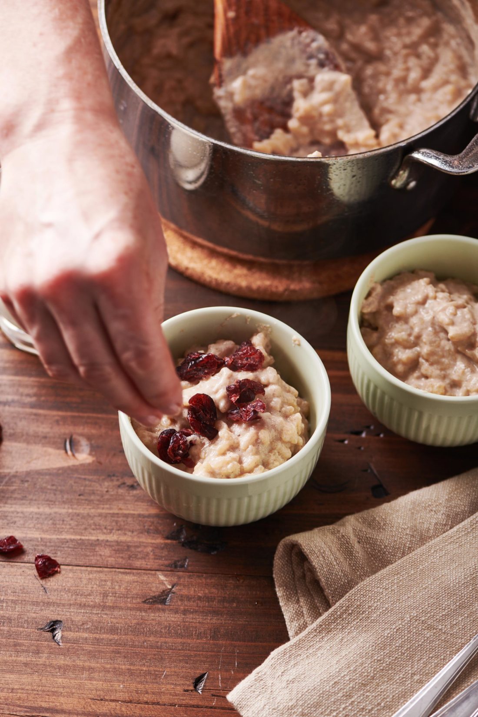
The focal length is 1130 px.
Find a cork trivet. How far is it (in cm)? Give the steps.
Location: (263, 271)
Endpoints: (170, 262), (422, 234)
Size in pixels = √((422 − 170)² + (262 − 234)²) = 254 px
Physical size ≈ 14.2 cm
Depth = focal length × physical size / size in pixels = 1130 × 14.2 / 254 = 63.2 cm
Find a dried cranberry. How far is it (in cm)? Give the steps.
Location: (199, 366)
Endpoints: (177, 372), (224, 360)
Size in pixels = √((224 − 177)² + (372 − 360)²) = 49 px
Physical size ≈ 2.3 cm
Depth = focal length × physical size / size in pixels = 1130 × 2.3 / 49 = 53.0 cm
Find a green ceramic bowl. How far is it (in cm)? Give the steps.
Location: (247, 487)
Endpoints: (201, 523), (272, 317)
Size in pixels = √((272 − 201)² + (523 − 317)²) = 218 px
Physical size ≈ 10.0 cm
Depth = focal length × physical size / size in pixels = 1130 × 10.0 / 218 = 51.8 cm
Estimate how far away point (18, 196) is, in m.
0.433
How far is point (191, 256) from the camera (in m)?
0.635
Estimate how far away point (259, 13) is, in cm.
64.6
